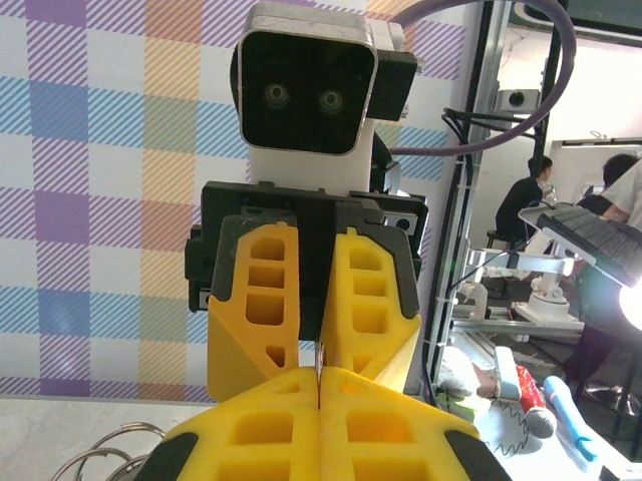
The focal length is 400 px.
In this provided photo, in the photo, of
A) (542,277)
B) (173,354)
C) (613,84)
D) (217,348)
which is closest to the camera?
(217,348)

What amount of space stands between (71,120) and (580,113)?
3972 mm

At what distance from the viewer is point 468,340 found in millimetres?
1087

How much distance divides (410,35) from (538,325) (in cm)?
94.8

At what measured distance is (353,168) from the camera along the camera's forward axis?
0.628 ft

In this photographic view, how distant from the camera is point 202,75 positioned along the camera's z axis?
25.27 inches

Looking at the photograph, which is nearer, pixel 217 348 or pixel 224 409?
pixel 224 409

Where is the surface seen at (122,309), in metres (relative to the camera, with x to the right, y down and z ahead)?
(-0.352, 0.123, 0.718)

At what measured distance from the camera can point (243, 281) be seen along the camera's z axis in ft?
0.380

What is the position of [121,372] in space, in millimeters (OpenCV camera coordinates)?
(-367, 248, 742)

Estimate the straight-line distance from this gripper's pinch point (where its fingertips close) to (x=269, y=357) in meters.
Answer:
0.015

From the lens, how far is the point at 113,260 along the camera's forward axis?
0.698 m

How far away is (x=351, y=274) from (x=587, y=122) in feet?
13.748

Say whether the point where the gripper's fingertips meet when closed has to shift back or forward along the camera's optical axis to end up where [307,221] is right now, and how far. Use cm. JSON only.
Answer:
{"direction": "forward", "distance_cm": 6.5}

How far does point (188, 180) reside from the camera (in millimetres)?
679

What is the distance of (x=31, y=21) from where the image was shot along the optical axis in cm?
60.1

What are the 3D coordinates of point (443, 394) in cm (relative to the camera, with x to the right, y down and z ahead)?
(25.0, 29.6, 76.1)

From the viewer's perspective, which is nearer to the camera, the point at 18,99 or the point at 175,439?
the point at 175,439

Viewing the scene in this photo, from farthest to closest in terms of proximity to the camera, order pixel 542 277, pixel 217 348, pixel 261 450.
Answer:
pixel 542 277 > pixel 217 348 > pixel 261 450

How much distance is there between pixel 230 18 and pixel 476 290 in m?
0.979

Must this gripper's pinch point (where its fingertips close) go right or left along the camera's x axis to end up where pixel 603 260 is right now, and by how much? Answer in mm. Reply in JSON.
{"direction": "right", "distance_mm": 395}

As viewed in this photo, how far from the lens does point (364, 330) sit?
118mm

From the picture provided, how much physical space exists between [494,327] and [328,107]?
47.68 inches

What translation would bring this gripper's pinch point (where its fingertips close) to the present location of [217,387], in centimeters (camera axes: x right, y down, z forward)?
(-2.8, 0.5, 1.6)

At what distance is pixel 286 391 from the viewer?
0.263 feet

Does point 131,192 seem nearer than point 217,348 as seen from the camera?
No

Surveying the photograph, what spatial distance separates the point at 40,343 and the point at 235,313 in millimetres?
796
